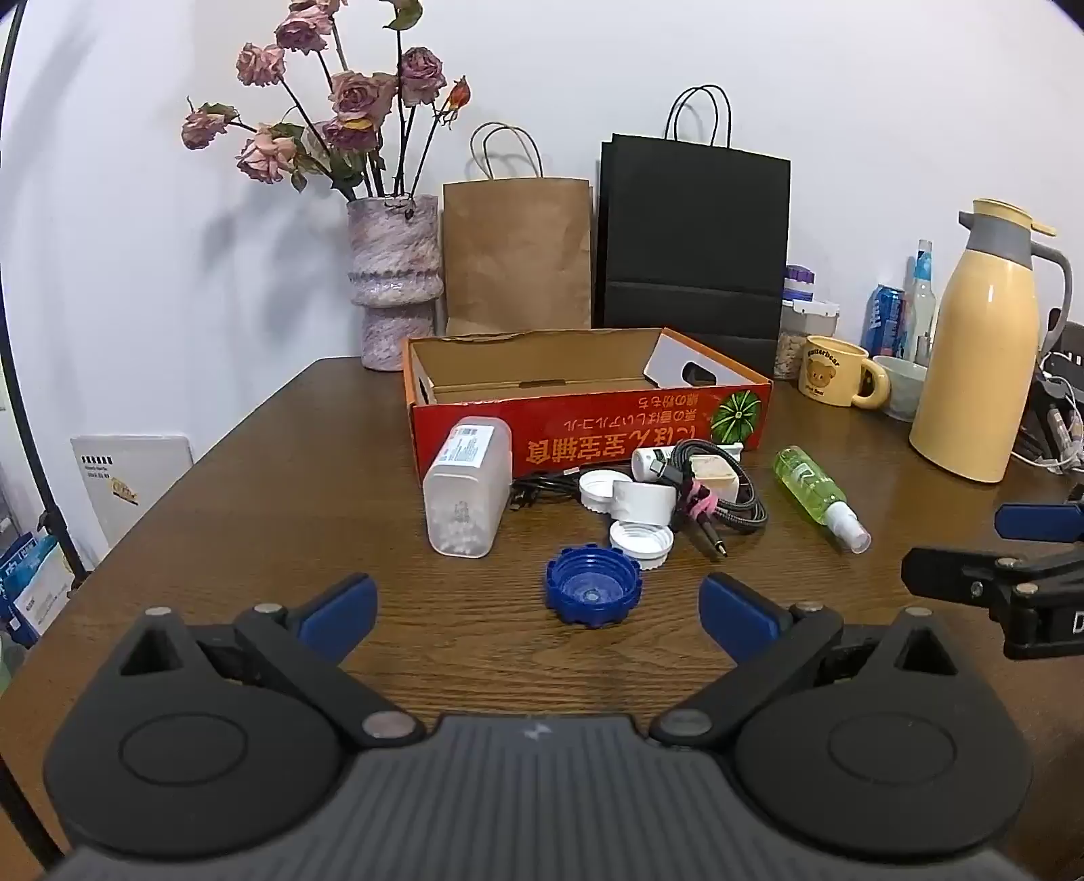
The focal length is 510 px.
(1) From this camera angle, which side of the bear mug should you avoid searching to find the blue cap at (593, 585): left or right?
Solution: right
(2) After a left-right mirror of this image, would the white cap at (845, 524) sit in the right or left half?
Solution: left
(3) Counting sideways only, which of the bear mug or the blue cap at (593, 585) sits farther from the right side of the frame?
Solution: the blue cap
(4) Does the green spray bottle at (818, 493) appear somewhere other than left of the photo's centre?
Solution: yes
(5) After a vertical flip of this frame, where would the white cap at (845, 524) appear: right or left?
Solution: right
